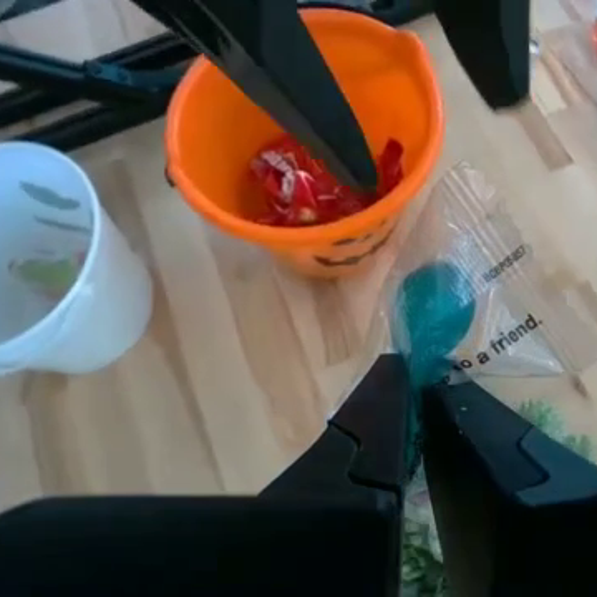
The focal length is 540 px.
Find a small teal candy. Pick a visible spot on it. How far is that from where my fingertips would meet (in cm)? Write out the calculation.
Where the fingertips would meet: at (426, 387), depth ≈ 10.9 cm
Small teal candy: at (433, 312), depth ≈ 10.1 cm
Ahead = object depth − fingertip depth = 10.1 − 10.9 = -0.8 cm
Right of the fingertips ≈ 0.1 cm
Down from the fingertips ≈ -1.5 cm
Distance = √(ahead² + right² + down²) = √((-0.8)² + 0.1² + (-1.5)²) = 1.7 cm
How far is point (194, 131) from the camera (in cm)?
33.9
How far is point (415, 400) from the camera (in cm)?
9.4
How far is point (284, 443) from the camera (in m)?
0.38
